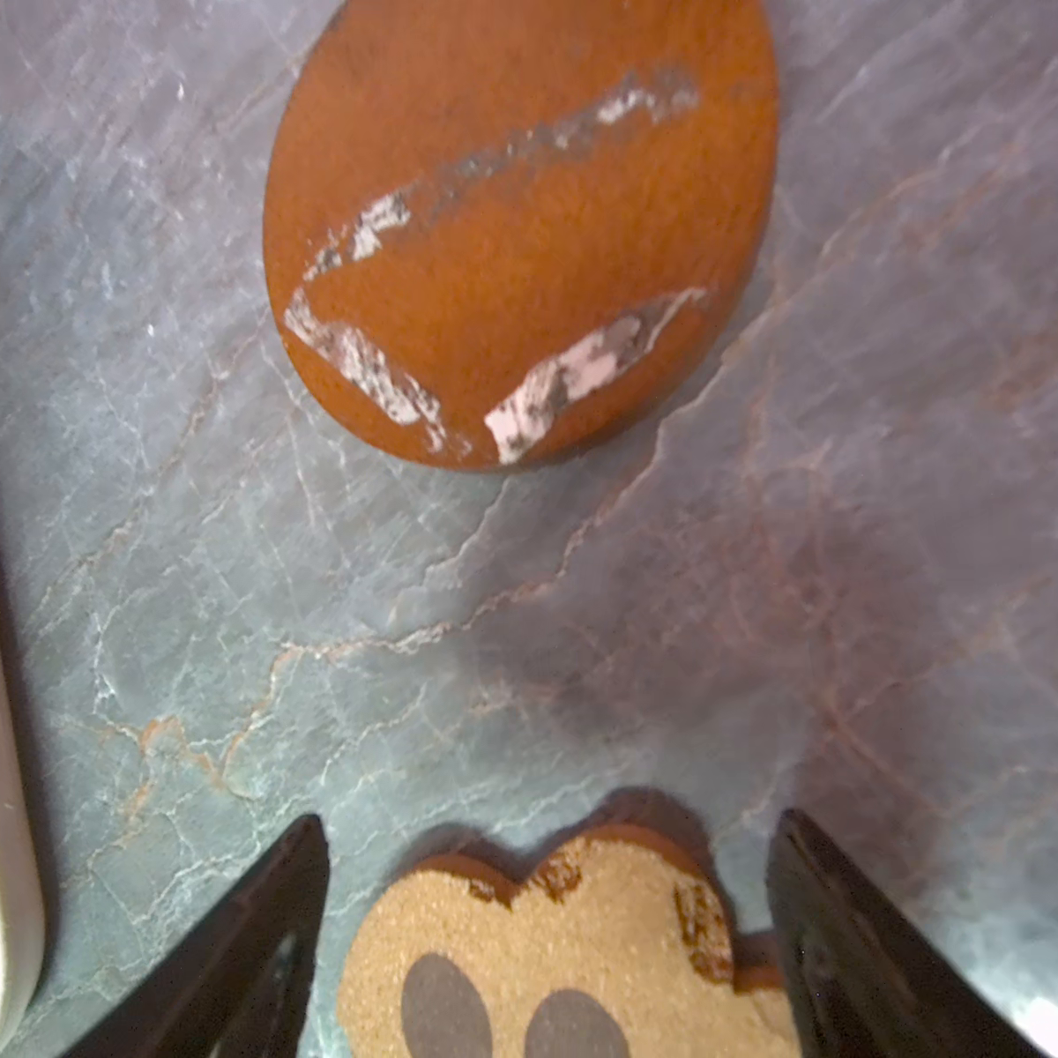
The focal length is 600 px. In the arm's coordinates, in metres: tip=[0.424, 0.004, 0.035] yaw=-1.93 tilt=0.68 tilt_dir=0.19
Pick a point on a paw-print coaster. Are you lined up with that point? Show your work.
Paw-print coaster: pixel (557, 945)
Where the gripper would land if lowered vertically: (578, 803)
Error right in the picture ≈ -0.003 m
Error up in the picture ≈ -0.023 m
Picture right, in the arm's axes = (cos(yaw), sin(yaw)) = (cos(-1.93), sin(-1.93)) = (-0.352, -0.936)
Picture up, in the arm's axes = (-sin(yaw), cos(yaw)) = (0.936, -0.352)
Move = error right * picture right + error up * picture up = -0.003 * (-0.352, -0.936) + (-0.023) * (0.936, -0.352) = (-0.020, 0.011) m
Goal = tip + move = (0.424, 0.004) + (-0.020, 0.011) = (0.404, 0.015) m
Length of the move = sqrt((-0.020)^2 + 0.011^2) = 0.023 m
Lined up (within 0.02 m)? 0.023 >= 0.02, so no
